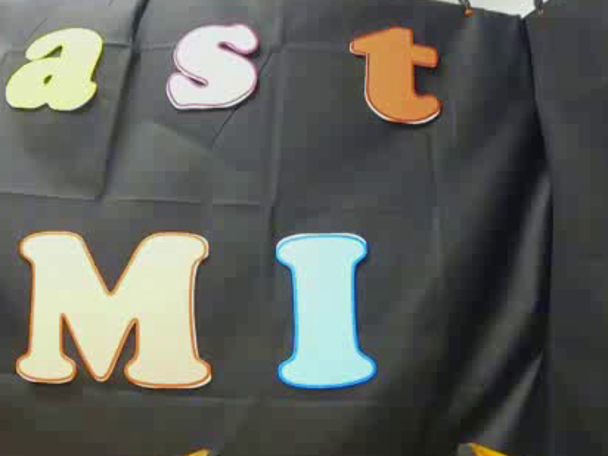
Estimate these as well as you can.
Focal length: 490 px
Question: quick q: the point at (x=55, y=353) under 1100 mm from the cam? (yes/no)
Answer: yes

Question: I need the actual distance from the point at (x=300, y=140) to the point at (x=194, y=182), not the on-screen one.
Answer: 194 mm

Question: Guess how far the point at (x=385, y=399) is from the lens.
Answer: 717 mm

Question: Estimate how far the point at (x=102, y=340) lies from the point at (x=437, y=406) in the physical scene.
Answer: 568 mm

